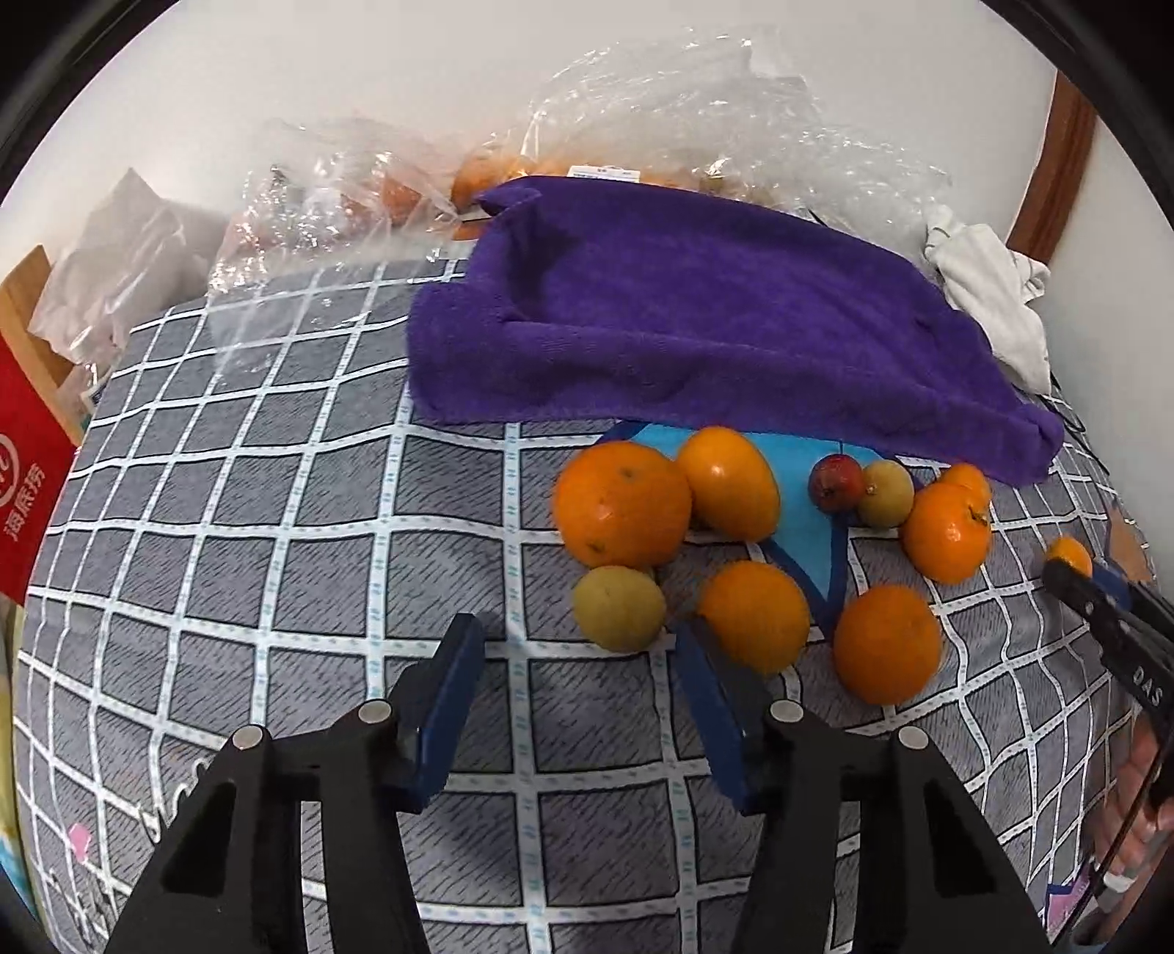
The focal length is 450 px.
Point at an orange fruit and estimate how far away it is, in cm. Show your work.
Pixel: (621, 505)
Edge pixels: (552, 502), (690, 506)
Apparent size = √((690 - 552)² + (506 - 502)²) = 138 px
Actual size ≈ 4.1 cm
Distance = focal length · actual size / apparent size = 450 · 4.1 / 138 = 13.4 cm
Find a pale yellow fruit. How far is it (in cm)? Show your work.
Pixel: (617, 604)
Edge pixels: (572, 609), (666, 609)
Apparent size = 666 - 572 = 94 px
Actual size ≈ 2.5 cm
Distance = focal length · actual size / apparent size = 450 · 2.5 / 94 = 12.0 cm
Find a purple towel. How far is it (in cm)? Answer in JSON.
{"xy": [601, 299], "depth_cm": 21.6}
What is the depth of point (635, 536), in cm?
12.3
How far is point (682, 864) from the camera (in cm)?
9.0
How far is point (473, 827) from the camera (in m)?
0.093
